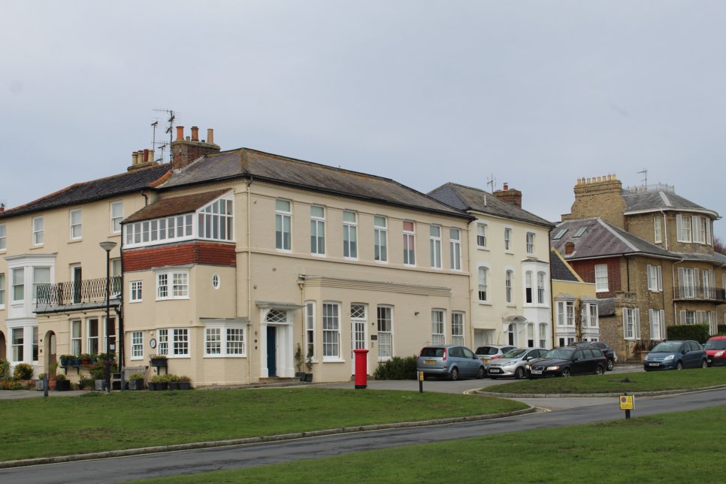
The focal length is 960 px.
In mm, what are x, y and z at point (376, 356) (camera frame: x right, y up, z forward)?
(607, -5287, 44498)

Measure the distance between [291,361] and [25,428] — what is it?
18.9 meters

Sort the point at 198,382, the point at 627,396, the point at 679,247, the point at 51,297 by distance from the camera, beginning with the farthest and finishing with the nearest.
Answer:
the point at 679,247 > the point at 51,297 > the point at 198,382 > the point at 627,396

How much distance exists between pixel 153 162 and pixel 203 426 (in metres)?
28.0

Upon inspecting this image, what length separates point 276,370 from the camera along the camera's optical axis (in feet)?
132

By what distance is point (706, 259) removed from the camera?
238 ft

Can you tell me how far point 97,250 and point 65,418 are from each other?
19.8 meters

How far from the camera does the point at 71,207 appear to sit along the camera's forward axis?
4546 centimetres

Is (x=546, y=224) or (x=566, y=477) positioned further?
(x=546, y=224)

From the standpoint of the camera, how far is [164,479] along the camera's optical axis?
1457 centimetres

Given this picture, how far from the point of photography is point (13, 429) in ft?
73.4

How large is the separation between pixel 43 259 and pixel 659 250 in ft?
143

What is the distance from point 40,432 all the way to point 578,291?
1789 inches

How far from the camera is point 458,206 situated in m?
53.4

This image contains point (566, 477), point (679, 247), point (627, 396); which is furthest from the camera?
point (679, 247)

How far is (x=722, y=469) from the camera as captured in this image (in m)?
13.0

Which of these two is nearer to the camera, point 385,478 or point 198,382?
point 385,478

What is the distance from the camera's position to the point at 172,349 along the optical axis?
38005mm

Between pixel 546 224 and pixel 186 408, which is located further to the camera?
pixel 546 224

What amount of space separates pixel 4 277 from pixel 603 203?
4494 cm

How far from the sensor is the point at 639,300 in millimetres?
66869

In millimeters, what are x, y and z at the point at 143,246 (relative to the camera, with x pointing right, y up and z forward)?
(-8977, -200, 39503)

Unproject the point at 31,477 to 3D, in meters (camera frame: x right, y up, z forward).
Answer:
(-5.58, -3.96, 16.20)
